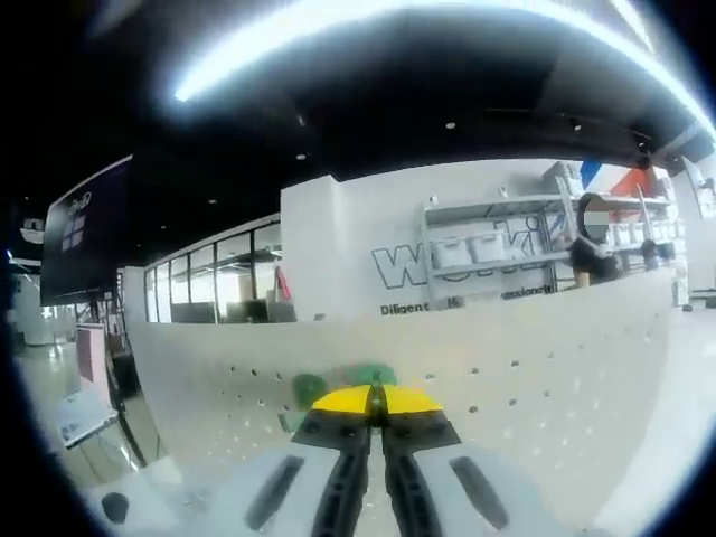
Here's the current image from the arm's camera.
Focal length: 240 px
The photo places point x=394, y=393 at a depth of 0.10 m.
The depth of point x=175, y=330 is 0.18 m.
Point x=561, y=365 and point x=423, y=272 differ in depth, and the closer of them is point x=561, y=365.
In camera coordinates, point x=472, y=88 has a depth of 1.49 m.
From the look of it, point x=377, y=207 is 2.74 m from the camera.
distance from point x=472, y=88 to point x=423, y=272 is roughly 1.98 m
